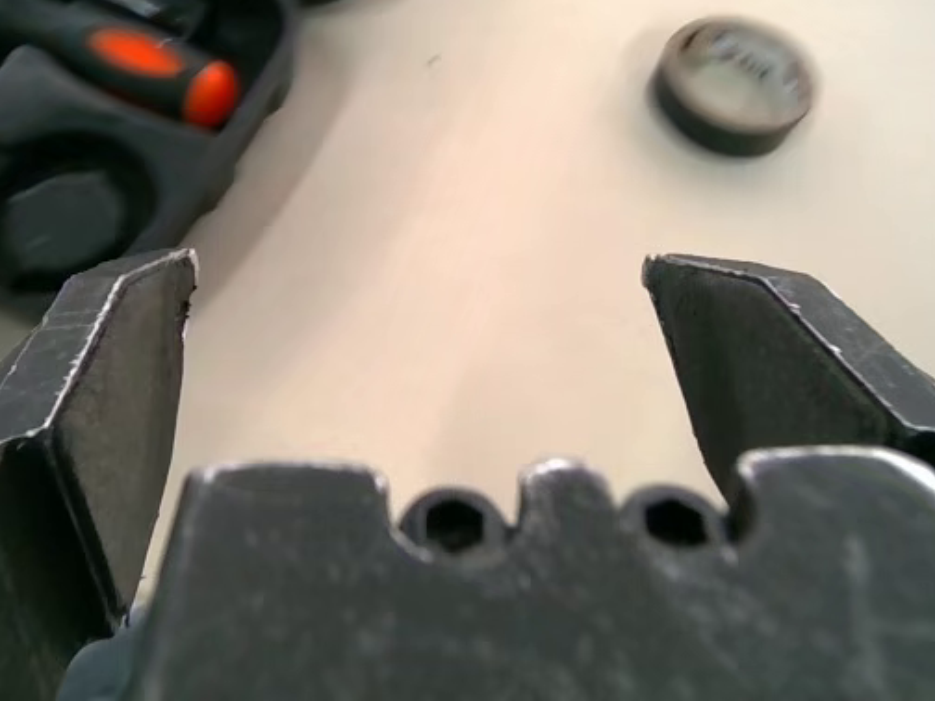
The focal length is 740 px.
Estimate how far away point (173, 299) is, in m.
0.09
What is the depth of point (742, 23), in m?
0.27
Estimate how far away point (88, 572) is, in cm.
6.5
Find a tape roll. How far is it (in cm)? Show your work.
Position in the image: (735, 86)
Edges: (676, 32), (788, 134)
Span in the image = √((788 - 676)² + (134 - 32)²) = 151 px
Real span ≈ 5.3 cm
Distance from the camera = focal length · real span / span in the image = 740 · 5.3 / 151 = 26.0 cm
